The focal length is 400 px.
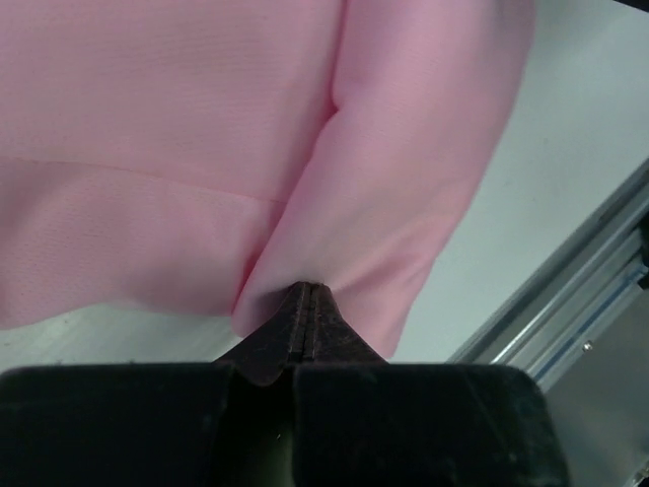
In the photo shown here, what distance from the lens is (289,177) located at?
0.444 feet

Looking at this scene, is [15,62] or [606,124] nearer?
[15,62]

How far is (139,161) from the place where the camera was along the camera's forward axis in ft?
0.372

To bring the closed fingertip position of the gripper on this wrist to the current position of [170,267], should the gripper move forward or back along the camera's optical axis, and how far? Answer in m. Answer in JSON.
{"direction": "back", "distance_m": 0.023}

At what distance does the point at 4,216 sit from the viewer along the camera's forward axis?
0.102m

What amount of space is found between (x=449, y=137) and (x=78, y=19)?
0.117m

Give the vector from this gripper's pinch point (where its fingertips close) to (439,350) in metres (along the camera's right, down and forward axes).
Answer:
(0.070, 0.042, 0.077)

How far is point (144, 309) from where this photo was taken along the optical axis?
0.133 metres

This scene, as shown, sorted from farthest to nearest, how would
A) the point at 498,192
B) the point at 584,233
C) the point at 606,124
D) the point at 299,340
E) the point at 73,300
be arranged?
the point at 584,233 > the point at 606,124 > the point at 498,192 > the point at 73,300 > the point at 299,340

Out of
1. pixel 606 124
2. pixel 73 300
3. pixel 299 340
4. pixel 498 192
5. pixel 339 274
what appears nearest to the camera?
pixel 299 340

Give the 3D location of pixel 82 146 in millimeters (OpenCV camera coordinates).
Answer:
(-66, -28, 106)

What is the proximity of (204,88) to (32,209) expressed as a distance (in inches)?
2.21

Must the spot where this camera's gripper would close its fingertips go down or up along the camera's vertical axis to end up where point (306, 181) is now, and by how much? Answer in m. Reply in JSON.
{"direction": "up", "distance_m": 0.038}

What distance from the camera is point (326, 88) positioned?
12.8 cm

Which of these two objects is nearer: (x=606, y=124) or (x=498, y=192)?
(x=498, y=192)

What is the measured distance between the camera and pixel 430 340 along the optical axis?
21.9cm

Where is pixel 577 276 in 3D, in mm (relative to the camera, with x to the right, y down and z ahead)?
(176, 19, 276)

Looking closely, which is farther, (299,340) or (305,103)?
(305,103)

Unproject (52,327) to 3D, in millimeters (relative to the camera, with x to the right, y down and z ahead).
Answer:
(-86, 24, 123)

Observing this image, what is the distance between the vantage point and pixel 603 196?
0.819 ft

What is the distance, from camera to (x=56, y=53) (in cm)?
9.6

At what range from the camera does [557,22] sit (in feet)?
0.571

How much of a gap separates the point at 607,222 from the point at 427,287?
0.526ft

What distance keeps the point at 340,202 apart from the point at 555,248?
0.181 metres

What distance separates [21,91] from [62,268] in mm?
46

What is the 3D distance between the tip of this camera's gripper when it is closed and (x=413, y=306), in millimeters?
72
